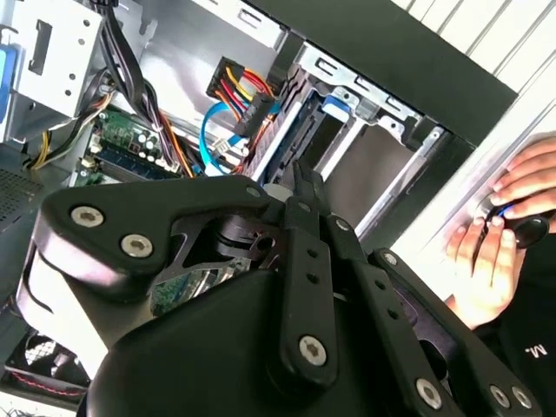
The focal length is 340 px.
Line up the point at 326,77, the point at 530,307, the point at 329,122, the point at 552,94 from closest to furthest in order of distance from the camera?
the point at 326,77, the point at 329,122, the point at 552,94, the point at 530,307

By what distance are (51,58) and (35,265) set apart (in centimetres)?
16.3

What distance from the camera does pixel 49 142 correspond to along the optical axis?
339 millimetres

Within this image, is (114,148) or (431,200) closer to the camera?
(431,200)

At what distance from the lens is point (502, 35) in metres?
0.34

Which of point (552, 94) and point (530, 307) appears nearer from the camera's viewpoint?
point (552, 94)

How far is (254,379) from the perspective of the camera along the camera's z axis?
0.203ft

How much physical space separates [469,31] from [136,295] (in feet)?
1.30

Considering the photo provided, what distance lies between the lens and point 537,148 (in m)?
0.39

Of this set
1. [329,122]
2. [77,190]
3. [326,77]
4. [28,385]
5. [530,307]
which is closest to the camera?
[77,190]

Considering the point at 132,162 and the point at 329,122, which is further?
the point at 132,162

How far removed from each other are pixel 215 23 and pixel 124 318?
1.062 ft

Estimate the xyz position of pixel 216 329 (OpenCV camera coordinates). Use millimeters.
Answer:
(-12, 24, 68)

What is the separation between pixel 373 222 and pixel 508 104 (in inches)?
4.12

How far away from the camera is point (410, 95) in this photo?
7.52 inches

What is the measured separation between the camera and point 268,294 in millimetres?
83

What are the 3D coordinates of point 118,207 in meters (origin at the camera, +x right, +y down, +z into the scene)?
(-0.036, 0.000, 0.078)

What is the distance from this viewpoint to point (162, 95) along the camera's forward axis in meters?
0.35

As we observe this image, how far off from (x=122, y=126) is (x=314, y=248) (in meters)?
0.32

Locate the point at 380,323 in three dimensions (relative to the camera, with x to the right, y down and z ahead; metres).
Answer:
(0.024, 0.027, 0.079)

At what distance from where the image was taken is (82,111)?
11.05 inches

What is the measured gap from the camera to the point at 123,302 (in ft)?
0.23

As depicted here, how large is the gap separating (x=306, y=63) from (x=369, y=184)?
13.9cm
